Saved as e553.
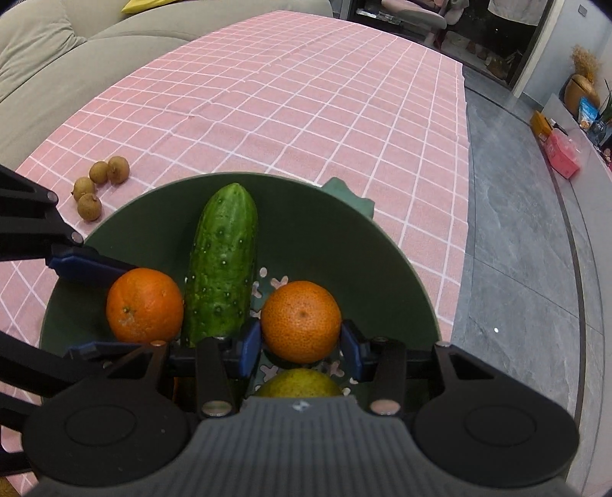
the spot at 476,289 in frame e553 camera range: 71.1 centimetres.
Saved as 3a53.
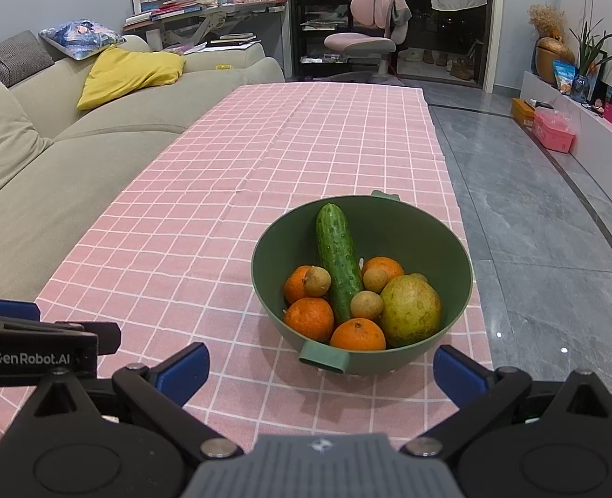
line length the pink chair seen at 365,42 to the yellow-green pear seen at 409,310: 219.5 centimetres.
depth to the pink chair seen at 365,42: 195.7 centimetres.
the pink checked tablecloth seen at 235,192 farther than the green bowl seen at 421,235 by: 20.1 centimetres.
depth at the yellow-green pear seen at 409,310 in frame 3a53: 28.1 centimetres.
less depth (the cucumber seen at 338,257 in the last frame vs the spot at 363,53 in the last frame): The cucumber seen at 338,257 in the last frame.
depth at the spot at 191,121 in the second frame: 92.5 centimetres.
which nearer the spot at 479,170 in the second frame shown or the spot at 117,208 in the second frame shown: The spot at 117,208 in the second frame shown.
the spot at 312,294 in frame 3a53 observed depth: 31.6 centimetres.
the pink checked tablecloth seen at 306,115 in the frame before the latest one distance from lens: 32.6 centimetres.
